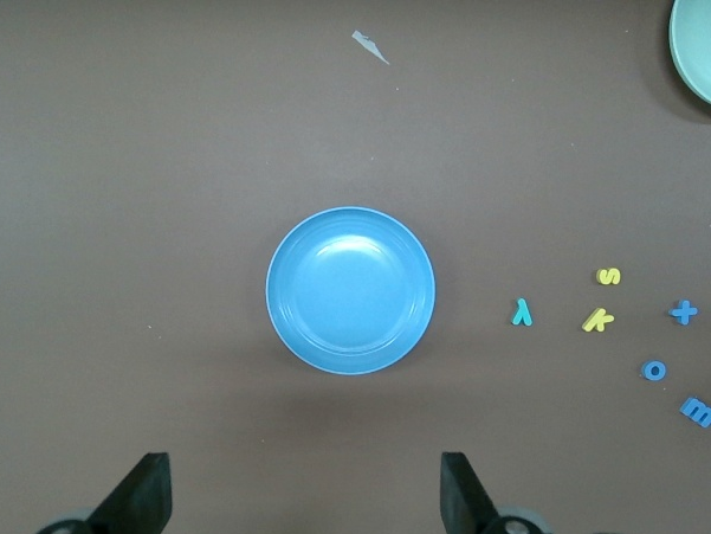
| end effector lateral offset to the blue plate at x=349, y=291 | right 2.6 cm |
| forward reach from the jaw tips to the blue plate at x=349, y=291 | 39.3 cm |
